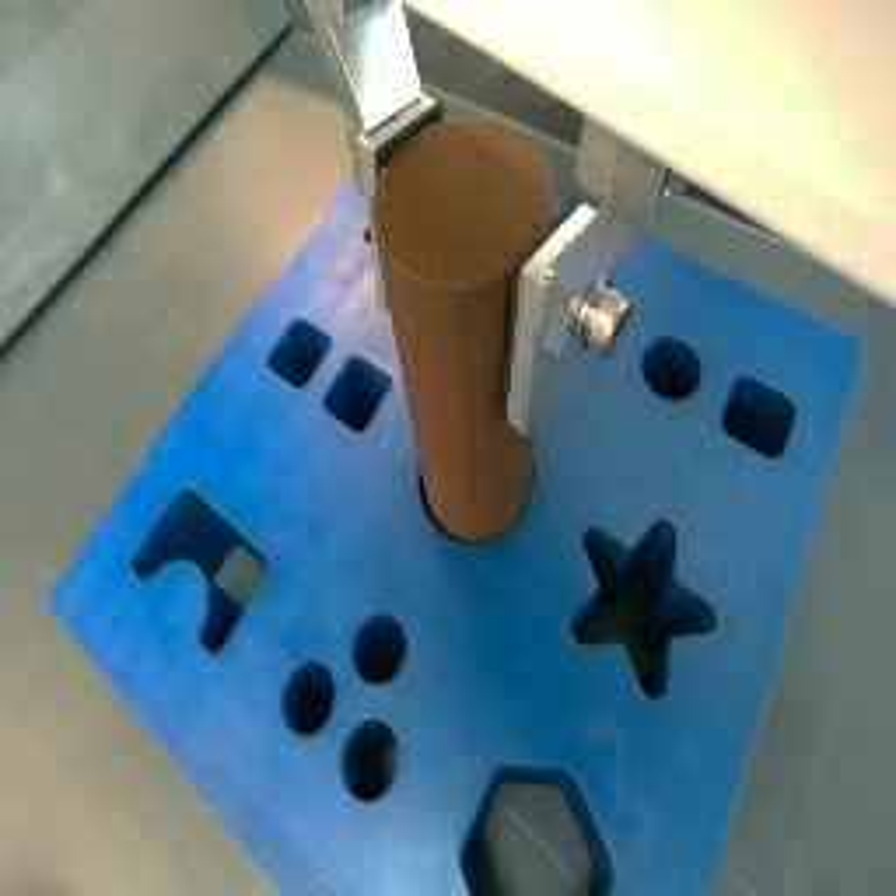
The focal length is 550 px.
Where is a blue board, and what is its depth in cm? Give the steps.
Location: (274, 596)
Endpoints: (137, 471), (776, 654)
Size in pixels = √((776 - 137)² + (654 - 471)²) = 665 px
Actual size ≈ 23.8 cm
Distance from the camera = focal length × actual size / size in pixels = 550 × 23.8 / 665 = 19.7 cm
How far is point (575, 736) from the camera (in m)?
0.167
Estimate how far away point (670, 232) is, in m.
0.299
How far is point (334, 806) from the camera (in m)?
0.168
